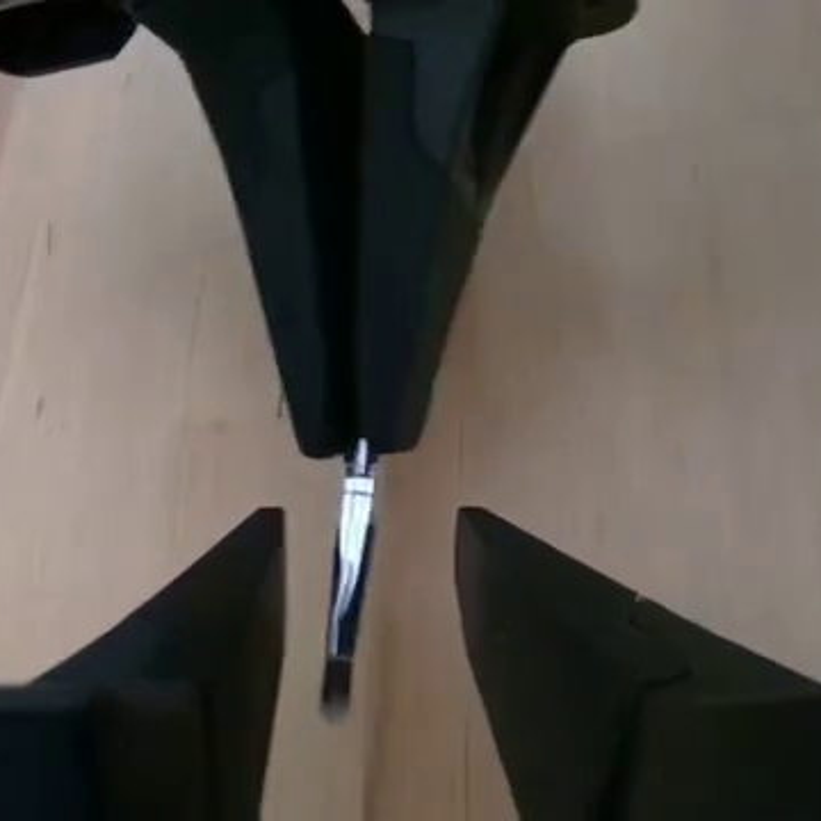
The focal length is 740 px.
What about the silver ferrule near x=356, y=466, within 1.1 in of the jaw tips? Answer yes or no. yes
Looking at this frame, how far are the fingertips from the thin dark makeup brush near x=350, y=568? 0.9 cm
